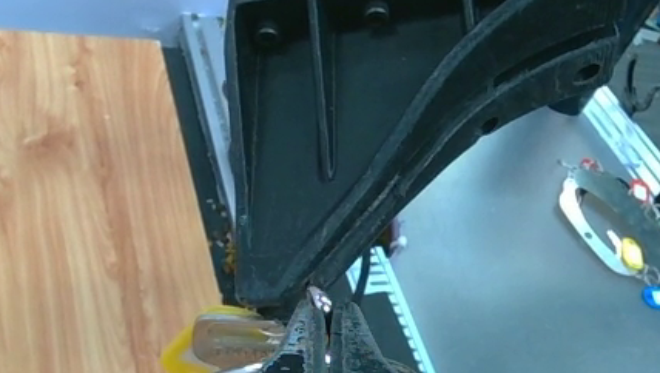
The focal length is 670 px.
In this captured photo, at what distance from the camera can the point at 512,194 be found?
27.68 inches

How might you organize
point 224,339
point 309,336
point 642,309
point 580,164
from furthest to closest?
point 580,164
point 642,309
point 224,339
point 309,336

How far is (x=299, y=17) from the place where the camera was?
0.174m

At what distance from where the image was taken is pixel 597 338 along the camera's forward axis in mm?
590

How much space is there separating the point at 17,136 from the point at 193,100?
6.83 inches

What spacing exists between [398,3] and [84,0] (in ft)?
2.048

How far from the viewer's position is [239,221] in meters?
0.163

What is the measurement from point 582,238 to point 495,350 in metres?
0.205

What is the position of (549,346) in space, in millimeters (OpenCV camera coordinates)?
(190, 138, 566)

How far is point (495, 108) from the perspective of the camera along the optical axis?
7.04 inches

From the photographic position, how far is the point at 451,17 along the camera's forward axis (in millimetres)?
171

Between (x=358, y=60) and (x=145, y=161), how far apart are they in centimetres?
44.1

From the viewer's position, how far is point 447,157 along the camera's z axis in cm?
17.9

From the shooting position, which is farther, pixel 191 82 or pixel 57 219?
pixel 191 82

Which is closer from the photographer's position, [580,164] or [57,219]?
[57,219]

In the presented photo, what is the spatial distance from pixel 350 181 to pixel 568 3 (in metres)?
0.066

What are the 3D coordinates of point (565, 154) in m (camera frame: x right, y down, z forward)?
(0.279, -0.037, 0.791)

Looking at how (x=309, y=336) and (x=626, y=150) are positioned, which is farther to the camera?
(x=626, y=150)

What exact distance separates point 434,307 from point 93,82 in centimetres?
37.6

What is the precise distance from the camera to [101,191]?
542mm

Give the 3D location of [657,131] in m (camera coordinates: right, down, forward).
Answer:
(1.334, -0.221, 2.711)

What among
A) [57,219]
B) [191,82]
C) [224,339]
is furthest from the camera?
[191,82]

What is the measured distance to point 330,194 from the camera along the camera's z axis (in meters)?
0.160
